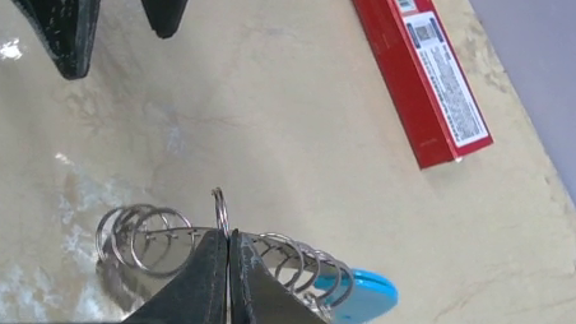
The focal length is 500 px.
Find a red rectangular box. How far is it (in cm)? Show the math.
Pixel: (418, 59)
Opposite edges: (381, 73), (450, 44)
Span in pixels = √((450 − 381)² + (73 − 44)²) = 75 px
Real span ≈ 6.3 cm
Depth = focal length × real span ÷ span in pixels = 500 × 6.3 ÷ 75 = 42.0 cm
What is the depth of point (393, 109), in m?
0.454
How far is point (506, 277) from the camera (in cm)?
45.7
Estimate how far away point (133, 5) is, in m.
0.392
